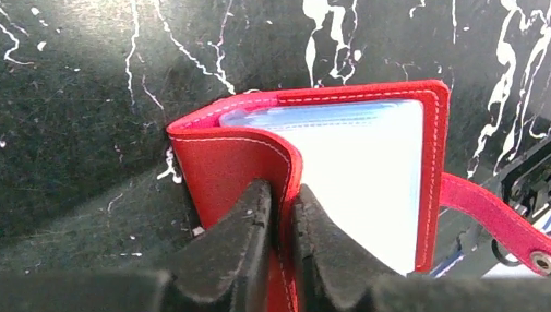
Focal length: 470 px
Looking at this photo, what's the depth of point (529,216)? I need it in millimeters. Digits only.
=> 400
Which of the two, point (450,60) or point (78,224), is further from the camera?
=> point (450,60)
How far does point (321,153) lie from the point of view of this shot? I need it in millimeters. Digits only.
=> 157
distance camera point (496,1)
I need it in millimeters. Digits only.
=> 246
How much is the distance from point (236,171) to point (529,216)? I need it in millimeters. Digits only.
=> 343
